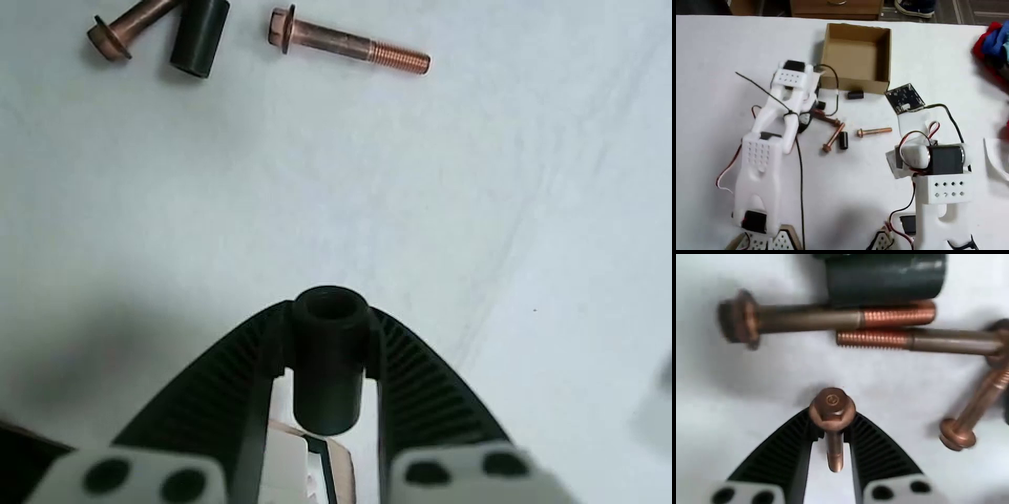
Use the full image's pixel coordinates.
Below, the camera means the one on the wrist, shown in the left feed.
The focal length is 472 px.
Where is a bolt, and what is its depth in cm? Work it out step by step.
Pixel: (352, 43)
Opposite edges: (270, 22), (414, 74)
Apparent size = sqrt((414 - 270)^2 + (74 - 22)^2) = 153 px
Physical size ≈ 6.9 cm
Depth = focal length * physical size / apparent size = 472 * 6.9 / 153 = 21.3 cm
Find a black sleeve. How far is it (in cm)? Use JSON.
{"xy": [328, 362], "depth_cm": 12.6}
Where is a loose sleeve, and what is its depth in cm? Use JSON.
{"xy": [200, 34], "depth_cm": 20.3}
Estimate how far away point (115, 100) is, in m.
0.219
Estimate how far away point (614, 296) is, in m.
0.248
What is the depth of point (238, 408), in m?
0.091
